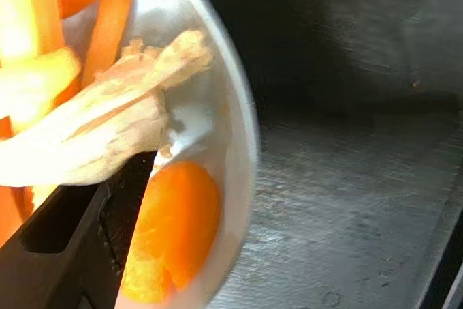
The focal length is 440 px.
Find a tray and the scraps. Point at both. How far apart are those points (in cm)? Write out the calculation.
Tray: at (363, 219), depth: about 14.5 cm
Scraps: at (173, 226), depth: about 11.5 cm
Difference in the image plane: about 5.5 cm
Depth difference = 14.5 - 11.5 = 3.0 cm
Distance = sqrt(difference in the image plane^2 + depth difference^2) = sqrt(5.5^2 + 3.0^2) = 6.3 cm
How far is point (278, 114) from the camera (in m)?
0.135
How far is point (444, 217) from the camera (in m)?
0.145
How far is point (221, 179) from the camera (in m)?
0.124
